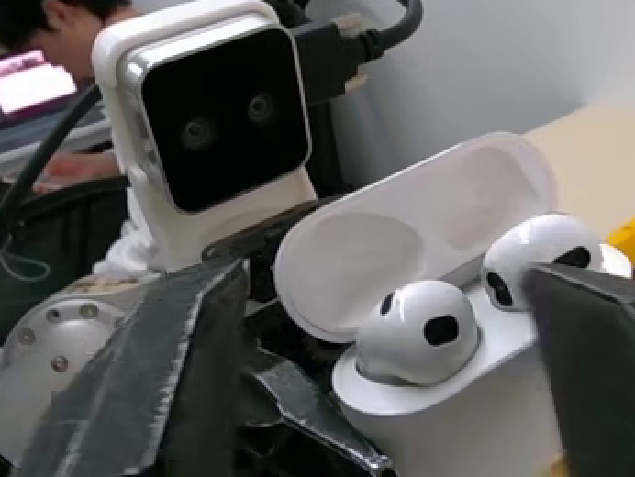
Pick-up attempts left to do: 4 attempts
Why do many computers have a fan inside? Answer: The fan moves air through to keep the parts from overheating.
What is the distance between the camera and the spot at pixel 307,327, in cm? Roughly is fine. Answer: 13 cm
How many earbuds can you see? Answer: Two.
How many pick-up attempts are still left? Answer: There are 4 attempts left.
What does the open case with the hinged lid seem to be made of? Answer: It seems to be made of smooth, shiny plastic.
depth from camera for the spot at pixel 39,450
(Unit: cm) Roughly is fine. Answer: 6 cm
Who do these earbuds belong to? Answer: Can't tell from the photo.
